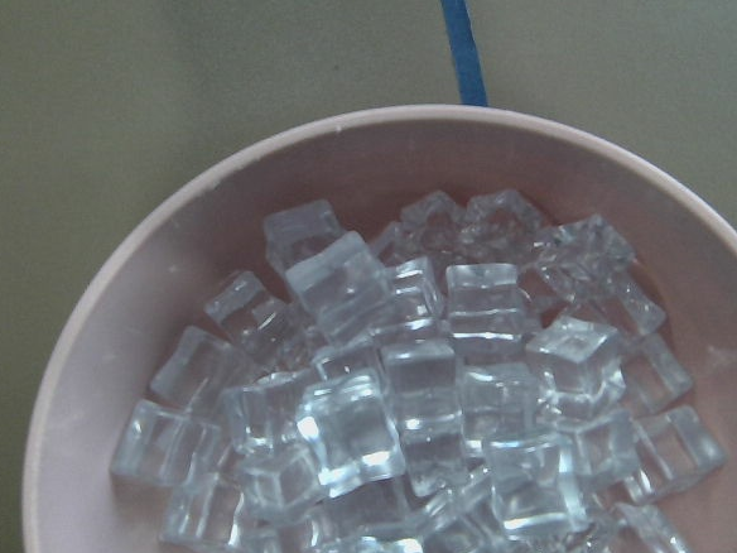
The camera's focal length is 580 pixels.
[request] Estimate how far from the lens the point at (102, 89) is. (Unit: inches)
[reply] I'd say 9.2 inches.
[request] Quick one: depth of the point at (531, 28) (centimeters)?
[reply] Its depth is about 22.9 centimeters.
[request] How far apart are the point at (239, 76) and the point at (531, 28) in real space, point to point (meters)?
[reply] I get 0.118 meters.
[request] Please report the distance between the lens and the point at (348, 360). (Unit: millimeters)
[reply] 169 millimeters or so.
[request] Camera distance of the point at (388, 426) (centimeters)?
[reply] Roughly 15.7 centimeters.
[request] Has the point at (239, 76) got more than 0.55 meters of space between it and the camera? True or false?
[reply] False
